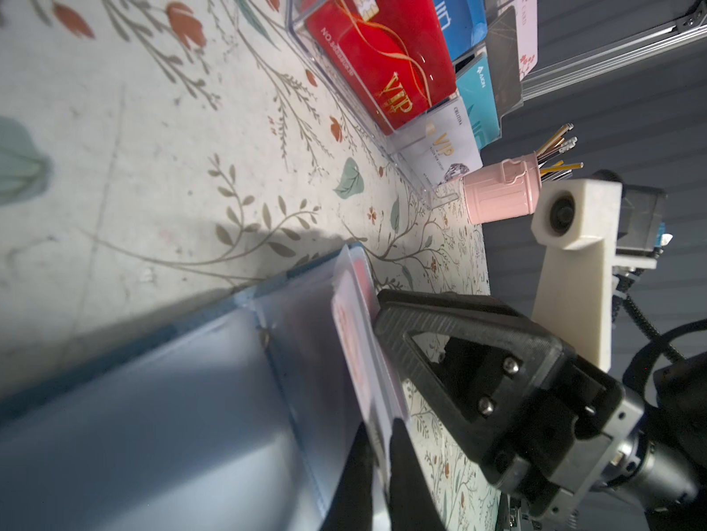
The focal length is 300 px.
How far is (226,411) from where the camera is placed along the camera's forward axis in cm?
8.6

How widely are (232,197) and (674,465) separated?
0.806 ft

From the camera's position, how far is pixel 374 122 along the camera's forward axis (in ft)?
0.642

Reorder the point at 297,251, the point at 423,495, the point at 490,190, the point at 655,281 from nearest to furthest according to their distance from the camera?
1. the point at 423,495
2. the point at 297,251
3. the point at 490,190
4. the point at 655,281

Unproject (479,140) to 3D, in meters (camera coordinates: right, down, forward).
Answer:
(0.112, -0.103, 0.255)

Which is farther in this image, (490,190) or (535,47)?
(490,190)

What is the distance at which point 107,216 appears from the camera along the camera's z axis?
71 mm

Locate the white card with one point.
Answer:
(352, 350)

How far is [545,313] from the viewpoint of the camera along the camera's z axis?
0.541ft

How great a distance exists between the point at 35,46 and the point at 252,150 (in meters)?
0.052

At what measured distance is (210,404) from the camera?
83mm

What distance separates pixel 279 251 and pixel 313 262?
0.018 meters

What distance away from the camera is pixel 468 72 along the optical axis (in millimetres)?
195

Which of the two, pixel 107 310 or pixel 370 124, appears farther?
pixel 370 124

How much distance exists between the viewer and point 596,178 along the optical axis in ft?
0.428

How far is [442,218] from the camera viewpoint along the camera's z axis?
337 millimetres

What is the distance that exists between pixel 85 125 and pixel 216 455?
0.260 ft

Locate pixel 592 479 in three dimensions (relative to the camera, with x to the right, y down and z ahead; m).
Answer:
(0.097, 0.081, 0.112)
